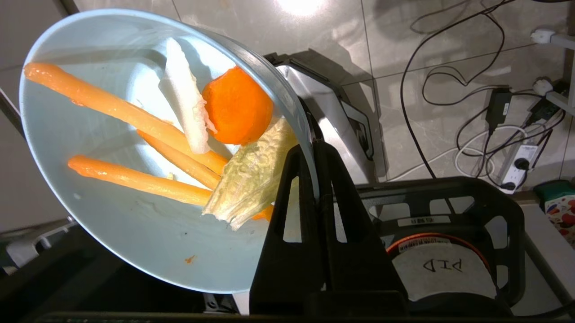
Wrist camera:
(1) Which one's nearer, the spot at pixel column 475, row 143 or the spot at pixel column 296, row 77? Return JSON.
Solution: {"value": "spot at pixel column 296, row 77"}
(2) Which one's nearer, the spot at pixel column 402, row 146 or the spot at pixel column 417, row 63? Return JSON.
Solution: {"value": "spot at pixel column 417, row 63"}
(3) What is the depth value of the spot at pixel column 368, row 23 in mm? Return JSON.
Solution: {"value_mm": 911}
(4) I'd like the distance from the camera to the spot at pixel column 4, row 168. (Unit: mm) Return JSON.
Solution: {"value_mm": 834}
